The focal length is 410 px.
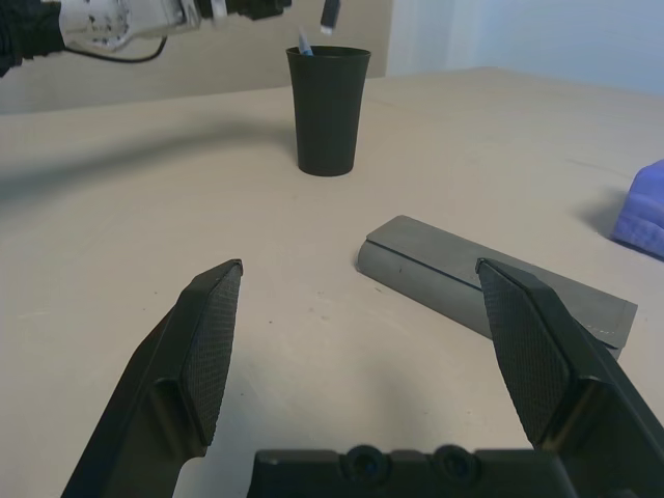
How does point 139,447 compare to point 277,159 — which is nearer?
point 139,447

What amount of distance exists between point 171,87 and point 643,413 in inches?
44.87

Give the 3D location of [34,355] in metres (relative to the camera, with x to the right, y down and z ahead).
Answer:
(-0.157, 0.058, 0.220)

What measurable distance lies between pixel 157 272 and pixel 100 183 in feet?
0.610

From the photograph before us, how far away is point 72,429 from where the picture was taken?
0.610ft

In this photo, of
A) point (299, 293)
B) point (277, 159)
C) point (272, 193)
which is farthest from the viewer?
point (277, 159)

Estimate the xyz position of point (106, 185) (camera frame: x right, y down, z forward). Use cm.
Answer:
(-21.9, -6.4, 40.7)

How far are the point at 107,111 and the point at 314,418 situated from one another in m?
0.628

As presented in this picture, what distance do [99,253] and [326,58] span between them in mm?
257

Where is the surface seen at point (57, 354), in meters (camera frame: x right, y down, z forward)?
(-0.146, 0.058, 0.221)

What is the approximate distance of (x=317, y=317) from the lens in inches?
9.91

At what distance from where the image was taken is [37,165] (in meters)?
0.443

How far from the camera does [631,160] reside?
20.29 inches

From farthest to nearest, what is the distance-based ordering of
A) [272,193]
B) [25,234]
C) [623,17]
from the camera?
[623,17] > [272,193] > [25,234]

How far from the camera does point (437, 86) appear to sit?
0.903 meters

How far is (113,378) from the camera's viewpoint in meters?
0.211

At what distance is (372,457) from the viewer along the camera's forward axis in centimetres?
6.2

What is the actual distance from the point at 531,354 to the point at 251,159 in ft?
1.415

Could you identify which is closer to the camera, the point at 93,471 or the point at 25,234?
the point at 93,471

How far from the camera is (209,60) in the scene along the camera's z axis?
104.6cm

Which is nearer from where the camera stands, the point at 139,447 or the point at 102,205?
the point at 139,447

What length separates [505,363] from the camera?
0.108 m

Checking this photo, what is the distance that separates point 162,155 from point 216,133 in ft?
0.330
